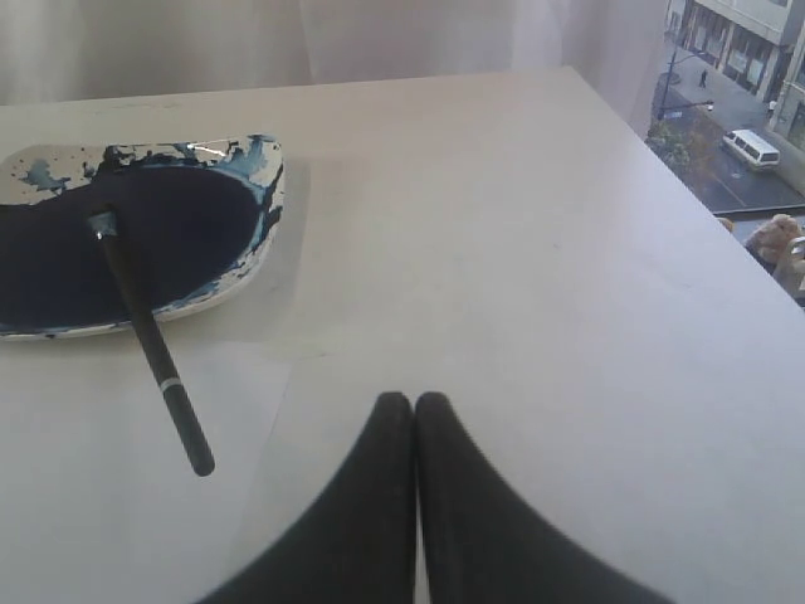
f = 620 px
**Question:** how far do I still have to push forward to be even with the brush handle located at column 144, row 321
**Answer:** 8.5 in.

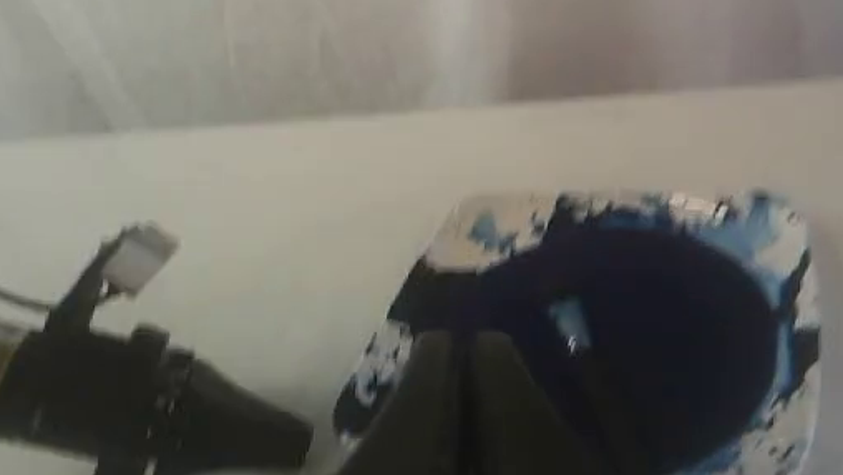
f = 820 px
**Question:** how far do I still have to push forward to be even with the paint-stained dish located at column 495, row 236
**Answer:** 15.8 in.

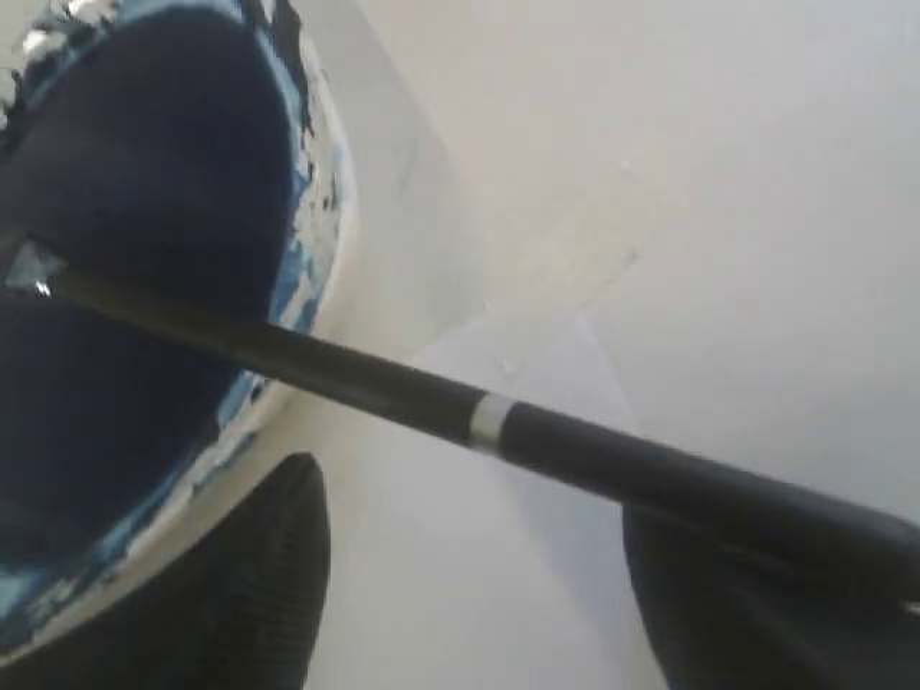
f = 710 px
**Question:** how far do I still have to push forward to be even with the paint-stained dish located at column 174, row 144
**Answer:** 5.8 in.

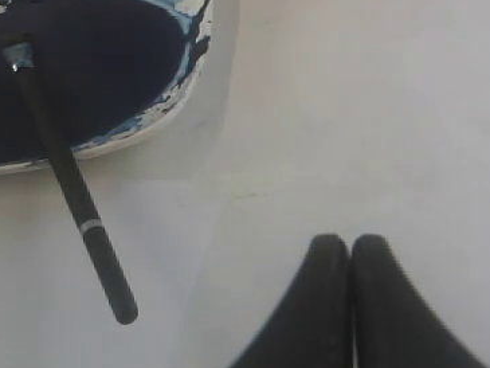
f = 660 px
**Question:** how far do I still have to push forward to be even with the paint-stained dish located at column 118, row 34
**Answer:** 14.4 in.

